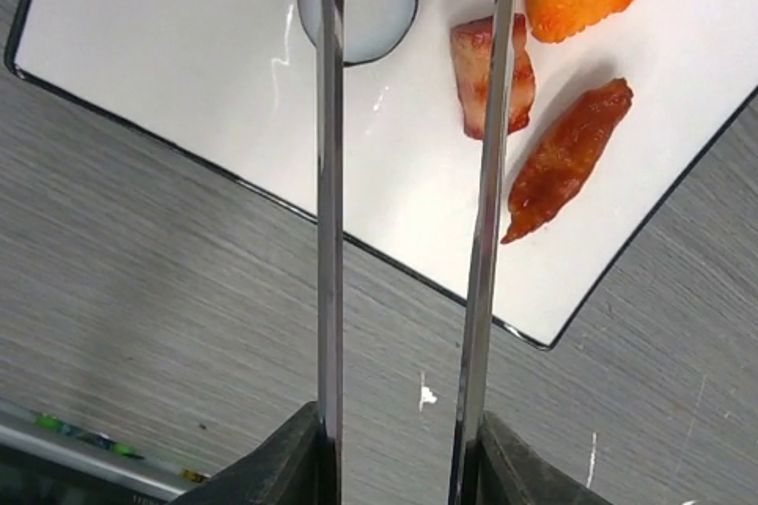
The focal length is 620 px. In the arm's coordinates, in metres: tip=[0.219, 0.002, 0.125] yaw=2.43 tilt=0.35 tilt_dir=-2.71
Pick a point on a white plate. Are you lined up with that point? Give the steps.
White plate: pixel (195, 54)
Spot straight below the gripper: (359, 255)
Error right in the picture ≈ -0.048 m
Error up in the picture ≈ 0.069 m
Picture right, in the arm's axes = (cos(yaw), sin(yaw)) = (cos(2.43), sin(2.43)) = (-0.757, 0.653)
Picture up, in the arm's axes = (-sin(yaw), cos(yaw)) = (-0.653, -0.757)
Move = error right * picture right + error up * picture up = -0.048 * (-0.757, 0.653) + 0.069 * (-0.653, -0.757) = (-0.009, -0.084) m
New position = tip + move = (0.219, 0.002) + (-0.009, -0.084) = (0.210, -0.082) m
Length of the move = sqrt((-0.009)^2 + (-0.084)^2) = 0.084 m
Lined up (within 0.02 m)? 0.084 >= 0.02, so no
